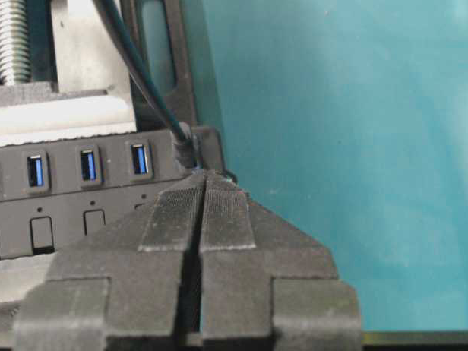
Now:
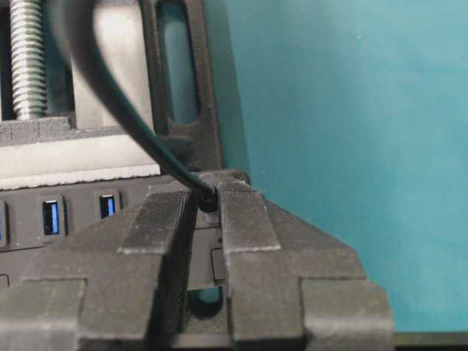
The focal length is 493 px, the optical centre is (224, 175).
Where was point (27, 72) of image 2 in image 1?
[12, 43]
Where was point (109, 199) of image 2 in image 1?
[89, 154]
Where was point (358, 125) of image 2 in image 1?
[325, 94]
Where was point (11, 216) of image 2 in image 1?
out of view
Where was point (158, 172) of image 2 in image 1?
[134, 129]
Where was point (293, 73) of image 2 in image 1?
[264, 46]
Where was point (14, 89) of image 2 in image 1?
[0, 58]
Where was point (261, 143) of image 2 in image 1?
[235, 111]
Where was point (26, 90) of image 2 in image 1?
[10, 58]
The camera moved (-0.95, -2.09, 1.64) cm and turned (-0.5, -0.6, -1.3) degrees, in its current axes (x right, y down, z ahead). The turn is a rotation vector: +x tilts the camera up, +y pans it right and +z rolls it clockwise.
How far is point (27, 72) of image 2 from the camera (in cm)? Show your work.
Match in image 1: (12, 43)
Lens distortion: small
Corrected for the turn = (12, 43) rotated by (0.5, 0.6, 1.3) degrees = (21, 34)
Shift in y = 34 − 72 = -38 px
Pixels from centre = 34 − 175 = -141 px
Depth = (focal length × move down − pixels from centre × move ahead) / shift = (493 × (-2.09) − (-141) × 1.64) / (-38) = (-1030.37 − (-231.24)) / (-38) = -799.13 / (-38) = 21.0 cm
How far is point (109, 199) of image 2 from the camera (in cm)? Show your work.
Match in image 1: (89, 154)
Lens distortion: small
Corrected for the turn = (89, 154) rotated by (0.5, 0.6, 1.3) degrees = (95, 147)
Shift in y = 147 − 199 = -52 px
Pixels from centre = 147 − 175 = -28 px
Depth = (focal length × move down − pixels from centre × move ahead) / shift = (493 × (-2.09) − (-28) × 1.64) / (-52) = (-1030.37 − (-45.92)) / (-52) = -984.45 / (-52) = 18.9 cm
